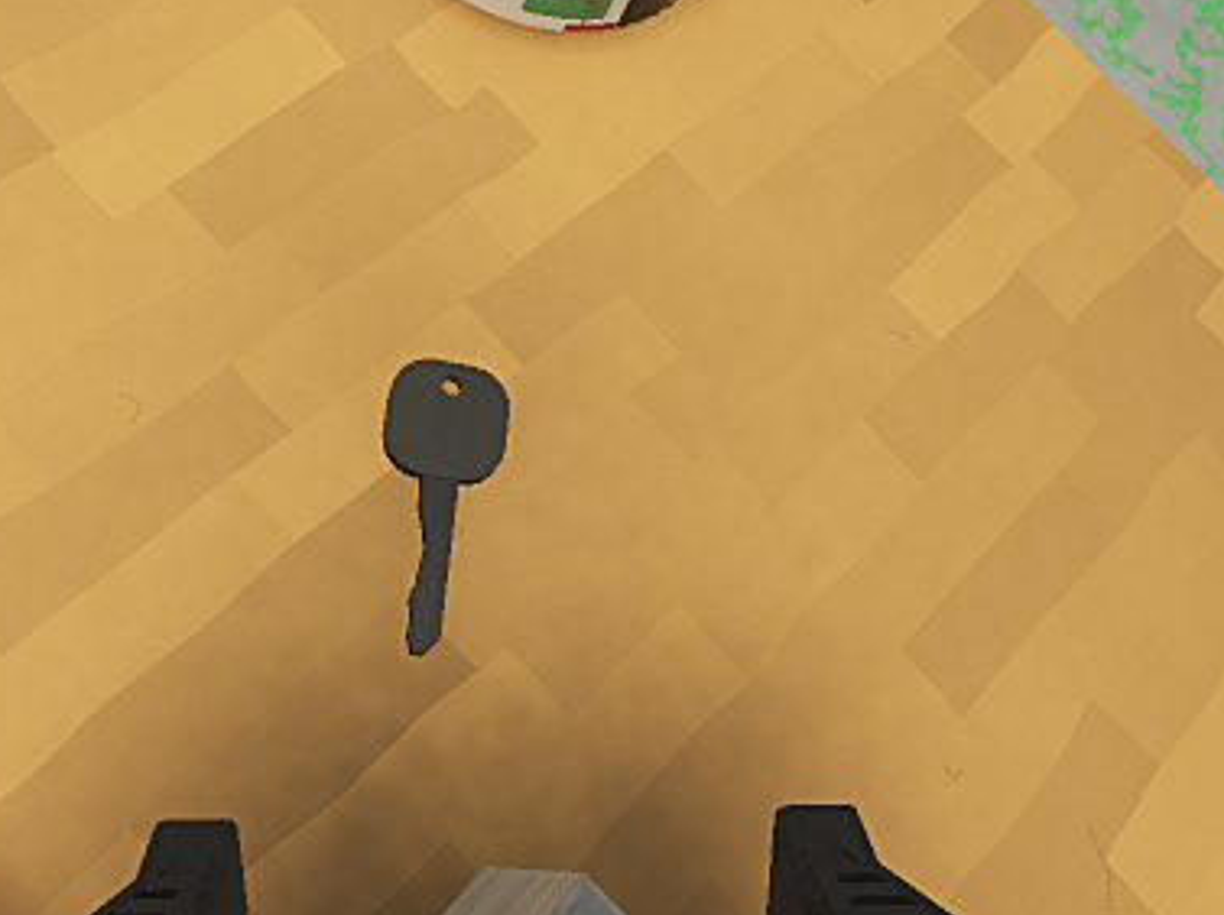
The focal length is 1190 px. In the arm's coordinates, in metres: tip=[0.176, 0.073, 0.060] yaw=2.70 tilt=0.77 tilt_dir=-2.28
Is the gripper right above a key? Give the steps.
Key: pixel (443, 462)
Going straight down, the gripper lands at: (395, 865)
Offset right in the picture: about 0.007 m
Offset up in the picture: about 0.069 m
Picture right, in the arm's axes = (cos(yaw), sin(yaw)) = (cos(2.70), sin(2.70)) = (-0.904, 0.427)
Picture up, in the arm's axes = (-sin(yaw), cos(yaw)) = (-0.427, -0.904)
Move = offset right * picture right + offset up * picture up = 0.007 * (-0.904, 0.427) + 0.069 * (-0.427, -0.904) = (-0.036, -0.059) m
New position = tip + move = (0.176, 0.073) + (-0.036, -0.059) = (0.140, 0.014) m
Distance to move = sqrt((-0.036)^2 + (-0.059)^2) = 0.069 m
Lined up (within 0.02 m)? 0.069 >= 0.02, so no
